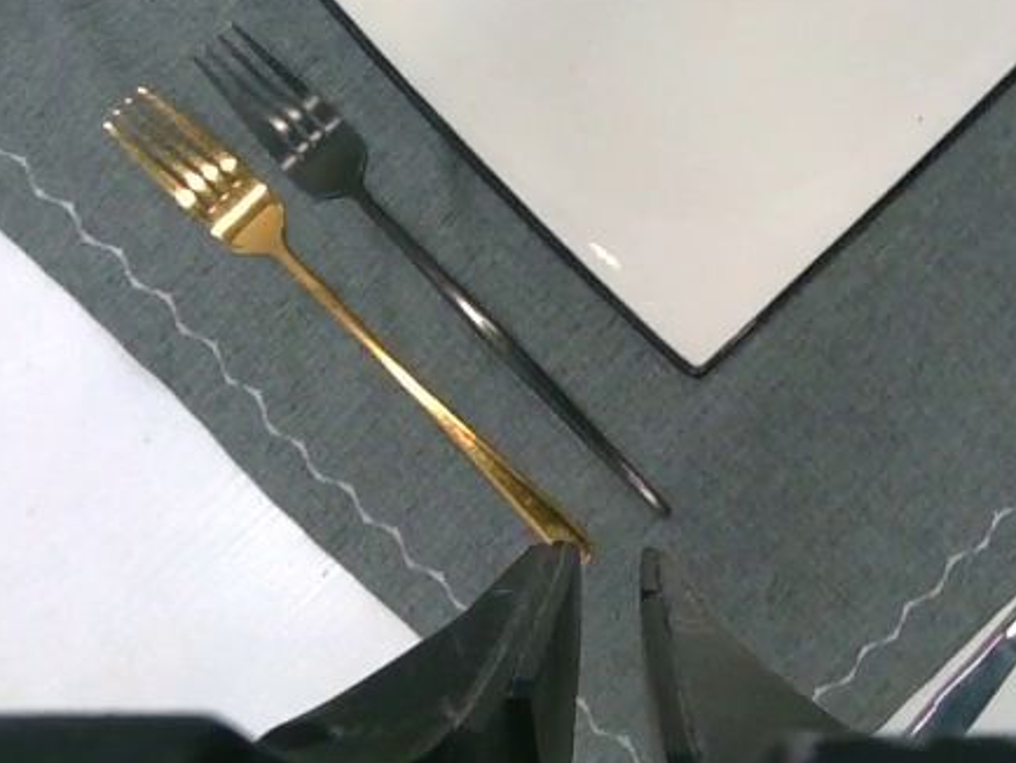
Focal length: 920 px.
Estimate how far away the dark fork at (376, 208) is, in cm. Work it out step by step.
Actual size ≈ 19.0 cm
Opposite edges: (210, 42), (607, 439)
Apparent size = √((607 - 210)² + (439 - 42)²) = 561 px
Depth = focal length × actual size / apparent size = 920 × 19.0 / 561 = 31.2 cm
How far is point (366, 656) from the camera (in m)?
0.33
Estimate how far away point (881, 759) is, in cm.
3.3
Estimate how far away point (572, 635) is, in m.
0.14
